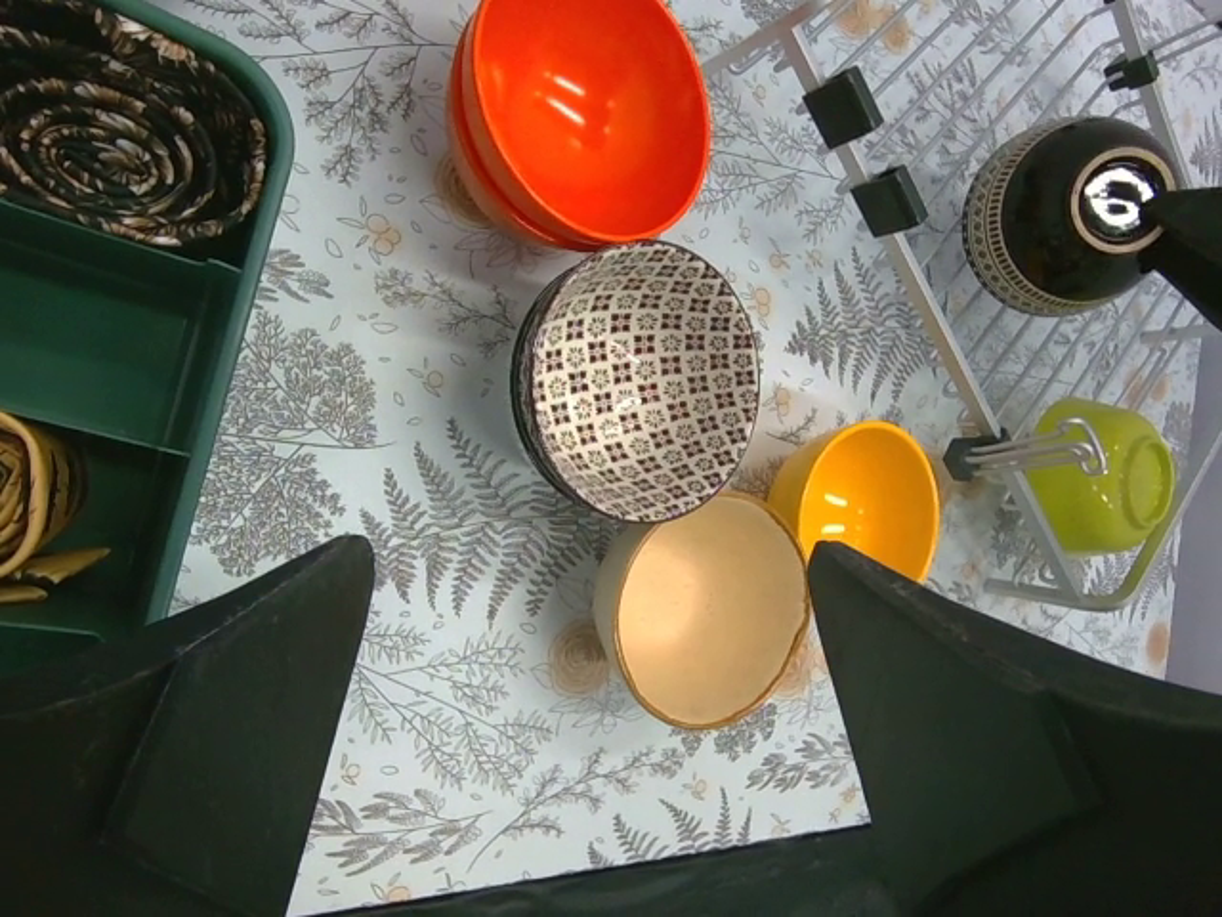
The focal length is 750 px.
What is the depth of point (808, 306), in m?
0.454
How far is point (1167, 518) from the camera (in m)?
0.498
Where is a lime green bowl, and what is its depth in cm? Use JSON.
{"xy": [1100, 514], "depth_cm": 46.3}
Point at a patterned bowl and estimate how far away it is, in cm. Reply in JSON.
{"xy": [638, 362], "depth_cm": 36.1}
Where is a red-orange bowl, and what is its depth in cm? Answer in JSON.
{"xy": [587, 100], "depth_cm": 33.1}
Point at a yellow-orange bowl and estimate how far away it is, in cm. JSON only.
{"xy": [860, 488], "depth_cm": 43.8}
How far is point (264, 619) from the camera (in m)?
0.103
